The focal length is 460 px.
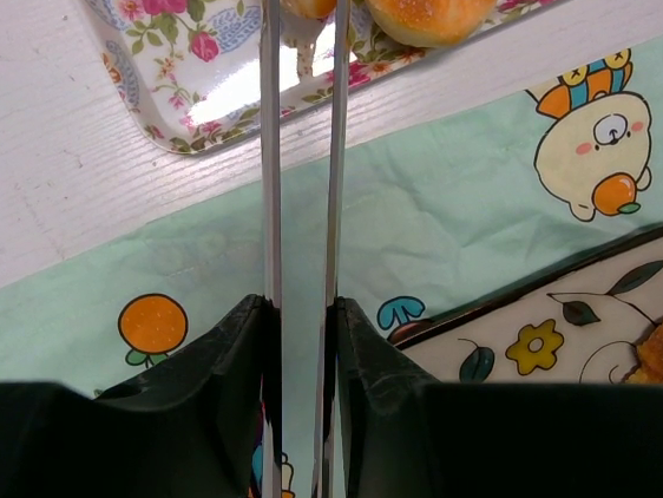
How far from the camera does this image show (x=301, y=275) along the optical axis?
245 millimetres

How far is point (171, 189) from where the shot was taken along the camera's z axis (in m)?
0.229

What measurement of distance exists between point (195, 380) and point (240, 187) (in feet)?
0.537

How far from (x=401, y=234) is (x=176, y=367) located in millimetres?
177

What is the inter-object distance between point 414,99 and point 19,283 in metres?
0.220

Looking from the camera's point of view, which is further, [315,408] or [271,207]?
[315,408]

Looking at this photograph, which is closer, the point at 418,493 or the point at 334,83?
the point at 418,493

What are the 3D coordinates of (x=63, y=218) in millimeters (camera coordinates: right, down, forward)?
(-133, -15, 224)

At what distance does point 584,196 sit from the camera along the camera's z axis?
26.0 cm

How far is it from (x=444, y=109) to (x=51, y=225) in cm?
20.7

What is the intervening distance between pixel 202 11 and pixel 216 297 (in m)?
0.139

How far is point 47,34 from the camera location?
21.1cm

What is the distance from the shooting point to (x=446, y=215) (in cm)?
25.0

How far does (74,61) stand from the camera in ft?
0.702

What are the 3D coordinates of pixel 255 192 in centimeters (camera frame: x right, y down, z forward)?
(-3.9, -2.8, 23.4)

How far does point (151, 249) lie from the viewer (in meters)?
0.232

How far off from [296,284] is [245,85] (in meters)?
0.103

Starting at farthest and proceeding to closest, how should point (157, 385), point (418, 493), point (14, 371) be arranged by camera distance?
point (14, 371) → point (157, 385) → point (418, 493)

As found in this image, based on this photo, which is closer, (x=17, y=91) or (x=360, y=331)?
(x=360, y=331)

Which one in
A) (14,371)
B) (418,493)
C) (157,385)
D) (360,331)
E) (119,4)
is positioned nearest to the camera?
(418,493)

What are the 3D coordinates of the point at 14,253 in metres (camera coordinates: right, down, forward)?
(-0.157, 0.002, 0.223)

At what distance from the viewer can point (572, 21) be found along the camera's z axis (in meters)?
0.244

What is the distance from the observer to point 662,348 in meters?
0.257
